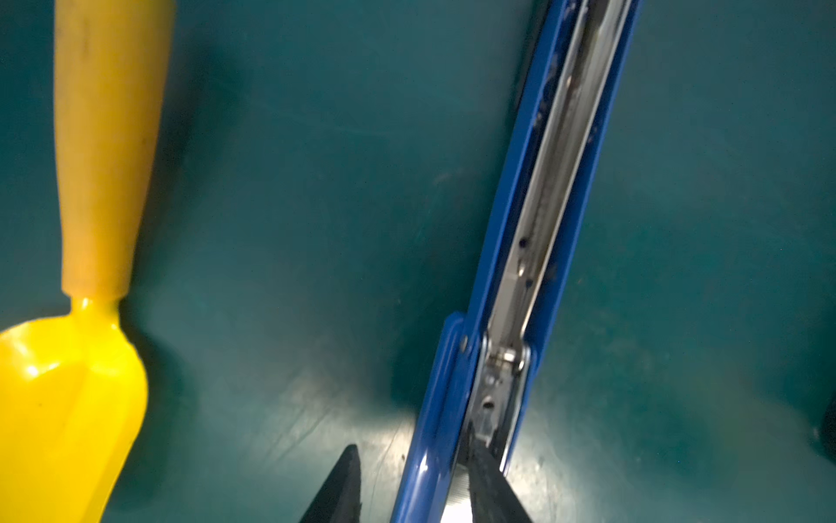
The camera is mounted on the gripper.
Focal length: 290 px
What lateral offset separates the glossy yellow scoop at 68,408 from the gripper's fingertips? Answer in a sentence. The arm's lateral step to align the jaws with the glossy yellow scoop at 68,408 is 5.3 inches to the left.
I need the approach-axis distance from the fingertips to the glossy yellow scoop at 68,408. Answer in a sentence. Counting only the direction the gripper points, the glossy yellow scoop at 68,408 is ahead of the jaw tips by 0.8 inches.
